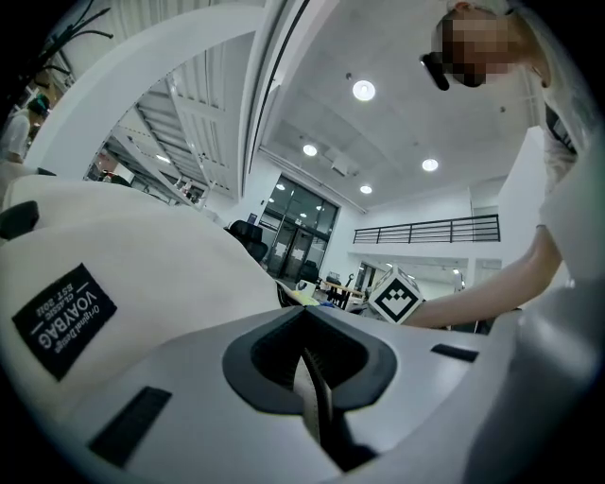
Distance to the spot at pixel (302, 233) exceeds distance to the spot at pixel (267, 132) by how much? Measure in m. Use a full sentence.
The spot at pixel (302, 233) is farther from the camera than the spot at pixel (267, 132) by 1.81 m.
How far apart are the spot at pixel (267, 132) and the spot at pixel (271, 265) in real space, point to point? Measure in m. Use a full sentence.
The straight-line distance between the spot at pixel (267, 132) and the spot at pixel (271, 265) is 5.29 m.
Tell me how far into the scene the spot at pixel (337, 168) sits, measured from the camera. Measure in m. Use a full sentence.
The estimated depth of the spot at pixel (337, 168) from the camera is 5.04 m.
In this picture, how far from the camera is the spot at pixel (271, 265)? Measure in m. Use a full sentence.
The range from the camera to the spot at pixel (271, 265) is 5.83 m.
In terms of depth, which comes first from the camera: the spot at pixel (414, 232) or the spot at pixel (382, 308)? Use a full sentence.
Comparing how far the spot at pixel (414, 232) and the spot at pixel (382, 308) are from the camera, the nearer is the spot at pixel (382, 308).
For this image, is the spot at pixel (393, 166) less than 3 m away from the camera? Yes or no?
No
